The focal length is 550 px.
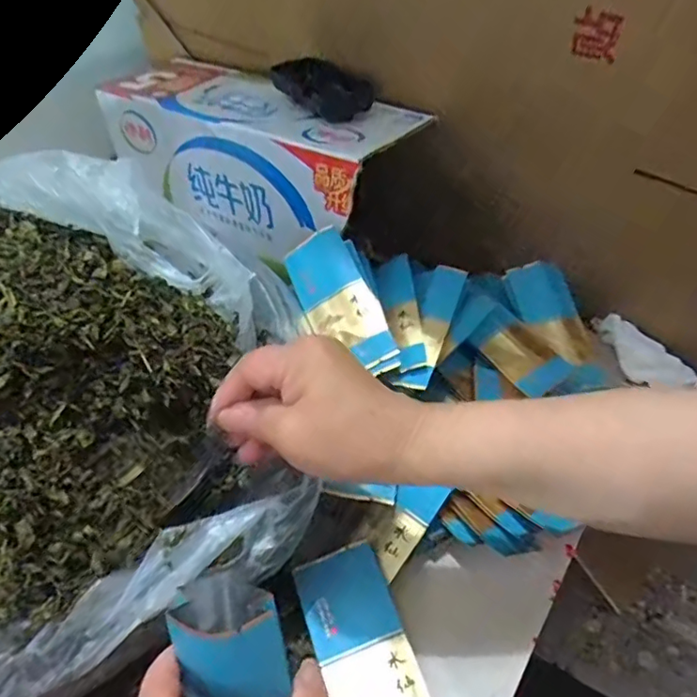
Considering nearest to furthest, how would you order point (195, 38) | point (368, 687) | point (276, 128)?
point (368, 687) → point (276, 128) → point (195, 38)

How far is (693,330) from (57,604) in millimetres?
569

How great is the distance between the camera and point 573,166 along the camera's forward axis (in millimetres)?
485

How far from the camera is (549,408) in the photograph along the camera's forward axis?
283mm

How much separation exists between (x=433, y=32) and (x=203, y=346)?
1.286 ft

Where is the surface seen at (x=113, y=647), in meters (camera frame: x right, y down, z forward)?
(-0.118, 0.150, 0.278)

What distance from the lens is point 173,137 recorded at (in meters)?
0.56

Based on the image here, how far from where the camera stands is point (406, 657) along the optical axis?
1.090 feet

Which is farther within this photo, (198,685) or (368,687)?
(368,687)

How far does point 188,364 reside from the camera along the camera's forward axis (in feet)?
1.13

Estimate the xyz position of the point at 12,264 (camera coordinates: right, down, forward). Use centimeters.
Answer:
(-19.3, -4.8, 31.9)

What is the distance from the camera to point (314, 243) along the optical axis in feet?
1.54

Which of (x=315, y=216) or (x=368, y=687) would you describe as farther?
(x=315, y=216)

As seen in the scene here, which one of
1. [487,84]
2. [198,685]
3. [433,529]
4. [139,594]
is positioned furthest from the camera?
[487,84]

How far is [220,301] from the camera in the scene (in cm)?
39.1

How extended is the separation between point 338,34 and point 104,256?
43.1cm

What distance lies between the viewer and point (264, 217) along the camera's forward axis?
0.54m

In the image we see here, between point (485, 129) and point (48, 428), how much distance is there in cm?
48.7

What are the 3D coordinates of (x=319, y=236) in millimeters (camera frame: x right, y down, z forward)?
(-24, -95, 470)

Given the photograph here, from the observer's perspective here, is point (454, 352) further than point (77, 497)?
Yes

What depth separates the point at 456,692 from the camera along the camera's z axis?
326mm

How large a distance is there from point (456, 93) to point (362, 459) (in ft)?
1.47

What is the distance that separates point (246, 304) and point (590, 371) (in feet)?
0.99
